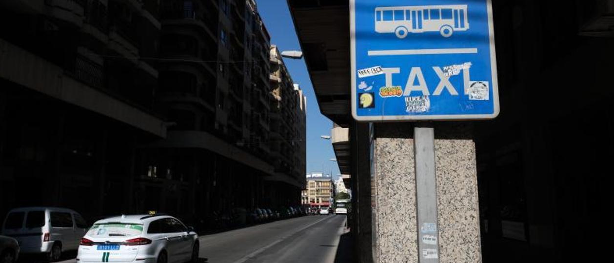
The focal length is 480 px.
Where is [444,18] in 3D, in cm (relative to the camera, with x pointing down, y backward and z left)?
(-69, -290, -84)

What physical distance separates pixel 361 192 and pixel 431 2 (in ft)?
15.4

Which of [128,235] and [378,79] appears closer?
[378,79]

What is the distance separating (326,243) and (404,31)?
2024 centimetres

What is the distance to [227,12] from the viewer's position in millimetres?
51762

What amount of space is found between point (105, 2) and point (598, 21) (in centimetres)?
2862

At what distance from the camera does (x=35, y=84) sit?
20.2 meters

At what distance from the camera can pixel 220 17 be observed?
48578 millimetres

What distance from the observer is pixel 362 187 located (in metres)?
7.15

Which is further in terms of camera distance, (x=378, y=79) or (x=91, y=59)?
(x=91, y=59)

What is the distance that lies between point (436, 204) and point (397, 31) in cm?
107

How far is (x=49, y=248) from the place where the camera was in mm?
15506

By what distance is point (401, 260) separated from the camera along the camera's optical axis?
2.82 meters

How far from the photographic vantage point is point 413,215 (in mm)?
2842

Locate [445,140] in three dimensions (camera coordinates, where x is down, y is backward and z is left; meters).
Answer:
(0.06, -2.92, -0.85)

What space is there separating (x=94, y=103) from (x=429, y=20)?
983 inches

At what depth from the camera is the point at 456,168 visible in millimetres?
2874

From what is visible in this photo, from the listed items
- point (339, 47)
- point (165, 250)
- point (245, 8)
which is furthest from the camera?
point (245, 8)

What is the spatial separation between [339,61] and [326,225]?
32931mm

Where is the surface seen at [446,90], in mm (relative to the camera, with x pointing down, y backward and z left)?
(-241, -2793, -820)

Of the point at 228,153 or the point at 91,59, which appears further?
the point at 228,153

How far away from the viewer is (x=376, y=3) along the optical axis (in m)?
2.97

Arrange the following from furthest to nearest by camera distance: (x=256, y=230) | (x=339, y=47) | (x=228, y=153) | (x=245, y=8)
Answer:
1. (x=245, y=8)
2. (x=228, y=153)
3. (x=256, y=230)
4. (x=339, y=47)
